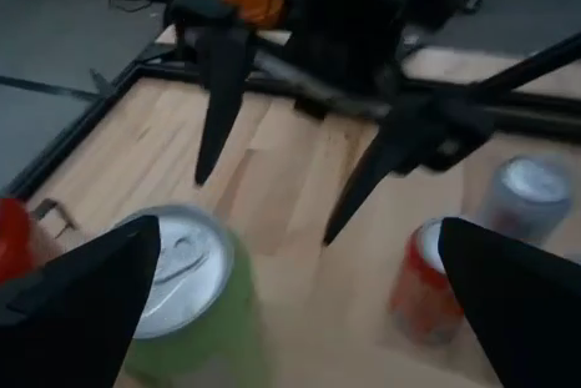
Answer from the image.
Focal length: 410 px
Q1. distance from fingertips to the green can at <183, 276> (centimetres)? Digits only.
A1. 5.2

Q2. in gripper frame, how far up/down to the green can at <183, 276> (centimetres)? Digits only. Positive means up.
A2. -2.7

